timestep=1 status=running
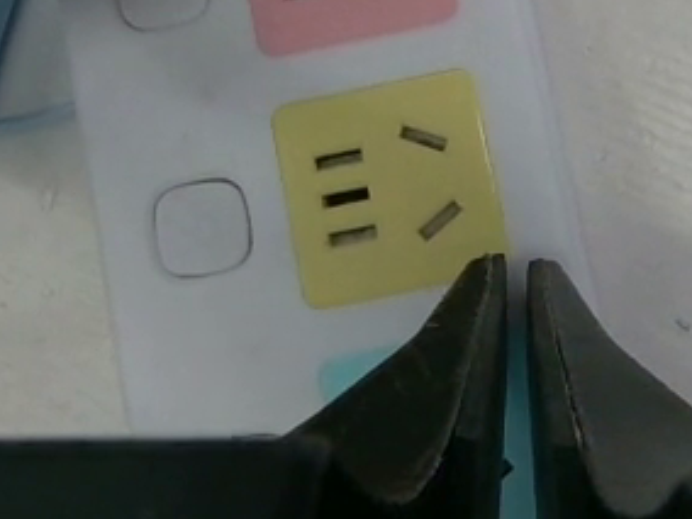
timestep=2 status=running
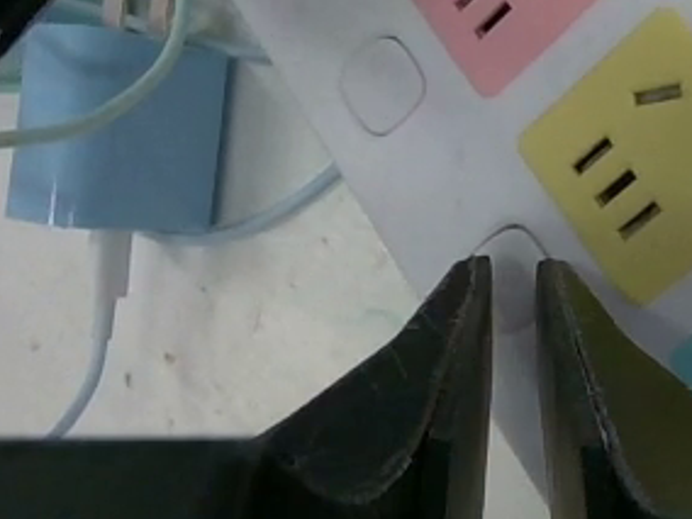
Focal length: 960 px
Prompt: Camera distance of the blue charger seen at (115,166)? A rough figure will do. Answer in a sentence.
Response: I'd estimate 21 centimetres.

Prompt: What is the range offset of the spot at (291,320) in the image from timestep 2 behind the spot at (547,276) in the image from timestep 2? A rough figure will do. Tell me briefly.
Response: 9 centimetres, approximately.

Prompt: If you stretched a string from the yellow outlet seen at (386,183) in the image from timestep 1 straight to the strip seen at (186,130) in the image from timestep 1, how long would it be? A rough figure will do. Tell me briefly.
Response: approx 3 centimetres

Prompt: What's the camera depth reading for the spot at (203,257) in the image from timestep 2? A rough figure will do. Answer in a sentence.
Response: It's 24 centimetres away.

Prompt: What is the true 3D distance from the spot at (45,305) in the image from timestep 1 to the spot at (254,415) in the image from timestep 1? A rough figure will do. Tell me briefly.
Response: ~7 centimetres

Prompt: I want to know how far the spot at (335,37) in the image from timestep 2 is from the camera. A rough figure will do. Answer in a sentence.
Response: The depth is 17 centimetres.

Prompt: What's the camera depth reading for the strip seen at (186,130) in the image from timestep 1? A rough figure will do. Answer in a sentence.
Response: That's 16 centimetres.

